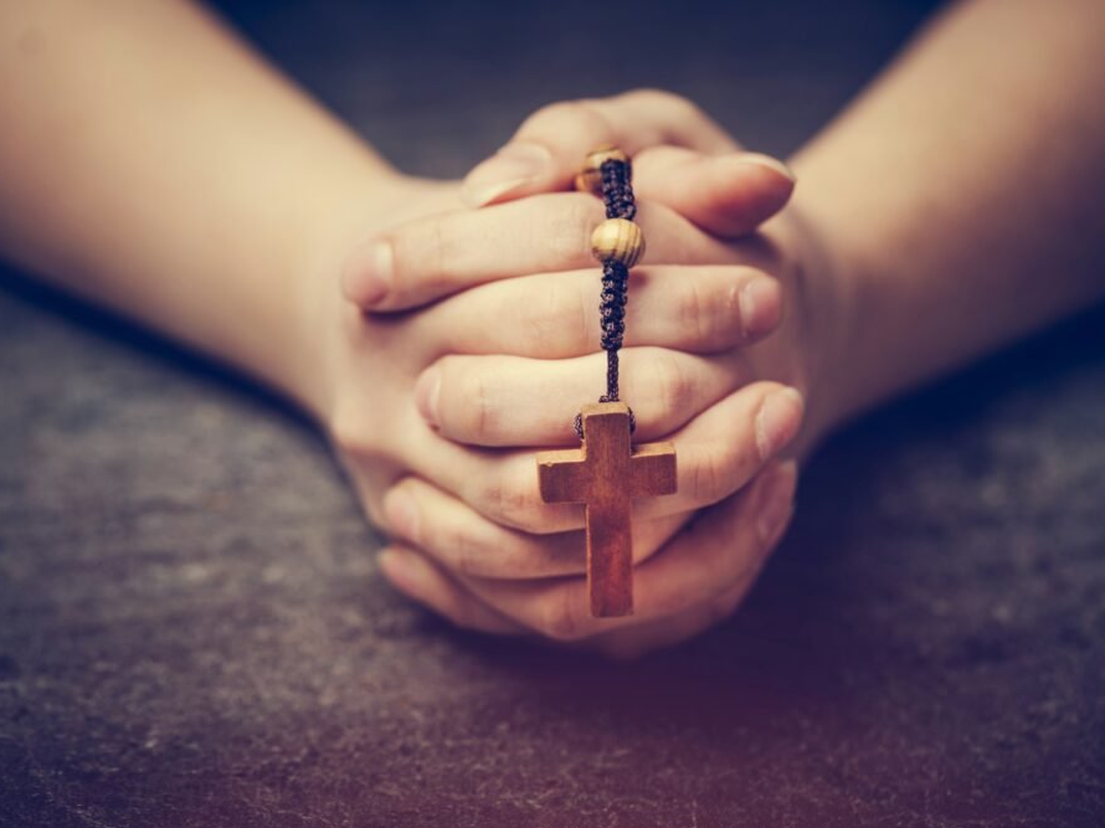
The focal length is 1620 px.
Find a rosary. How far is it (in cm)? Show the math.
Position in the image: (610, 418)
Endpoints: (606, 617), (613, 148)
Size in pixels = √((613 - 606)² + (617 - 148)²) = 469 px
Physical size ≈ 9.7 cm
Depth = focal length · physical size / size in pixels = 1620 · 9.7 / 469 = 33.5 cm
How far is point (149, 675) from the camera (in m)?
0.363
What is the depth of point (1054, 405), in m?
0.446
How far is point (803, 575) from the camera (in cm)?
39.4
